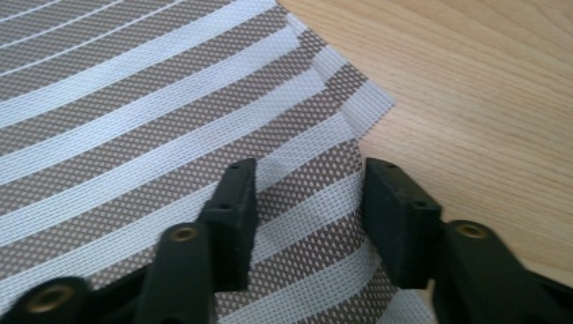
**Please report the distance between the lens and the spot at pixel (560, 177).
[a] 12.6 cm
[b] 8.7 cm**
[a] 12.6 cm

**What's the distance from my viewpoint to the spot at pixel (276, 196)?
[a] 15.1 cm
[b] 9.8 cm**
[b] 9.8 cm

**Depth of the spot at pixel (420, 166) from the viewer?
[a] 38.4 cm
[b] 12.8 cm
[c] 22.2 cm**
[b] 12.8 cm

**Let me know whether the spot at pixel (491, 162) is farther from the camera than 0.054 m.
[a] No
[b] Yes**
[b] Yes

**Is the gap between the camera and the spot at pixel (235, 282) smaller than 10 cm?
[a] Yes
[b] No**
[a] Yes

